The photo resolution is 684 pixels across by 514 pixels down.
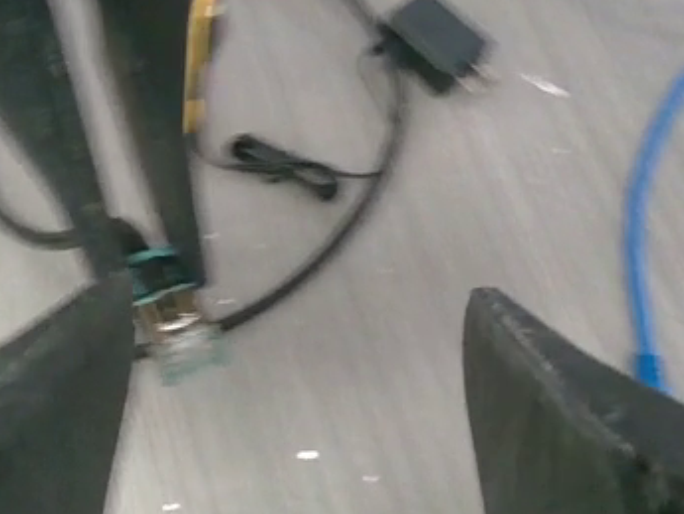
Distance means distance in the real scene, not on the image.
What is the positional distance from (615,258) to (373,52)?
169mm

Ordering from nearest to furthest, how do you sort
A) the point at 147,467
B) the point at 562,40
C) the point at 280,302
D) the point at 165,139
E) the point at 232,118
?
the point at 165,139 → the point at 147,467 → the point at 280,302 → the point at 232,118 → the point at 562,40

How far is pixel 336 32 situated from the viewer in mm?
477

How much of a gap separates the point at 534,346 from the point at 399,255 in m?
0.317

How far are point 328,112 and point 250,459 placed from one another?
185mm

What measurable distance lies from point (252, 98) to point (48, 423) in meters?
0.369

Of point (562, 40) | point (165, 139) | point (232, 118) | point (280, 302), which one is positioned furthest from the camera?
point (562, 40)

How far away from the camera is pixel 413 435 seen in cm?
39.3

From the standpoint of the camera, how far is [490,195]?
0.445 m

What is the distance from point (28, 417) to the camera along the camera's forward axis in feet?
0.309

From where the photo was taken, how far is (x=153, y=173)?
0.551 ft

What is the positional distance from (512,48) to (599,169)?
8.6cm

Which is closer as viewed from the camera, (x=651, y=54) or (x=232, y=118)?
(x=232, y=118)

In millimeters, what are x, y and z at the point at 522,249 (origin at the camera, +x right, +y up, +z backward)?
(90, 5, -435)

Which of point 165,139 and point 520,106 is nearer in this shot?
point 165,139

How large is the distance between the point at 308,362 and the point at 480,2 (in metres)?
0.238

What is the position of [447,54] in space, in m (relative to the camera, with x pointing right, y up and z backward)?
(0.055, 0.107, -0.447)

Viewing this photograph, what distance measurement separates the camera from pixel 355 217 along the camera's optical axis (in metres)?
0.431

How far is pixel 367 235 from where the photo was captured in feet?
1.412

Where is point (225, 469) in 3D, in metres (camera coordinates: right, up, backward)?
(-0.052, -0.092, -0.380)

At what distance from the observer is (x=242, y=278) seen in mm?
415

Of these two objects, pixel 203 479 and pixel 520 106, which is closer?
pixel 203 479

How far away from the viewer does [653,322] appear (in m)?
0.426
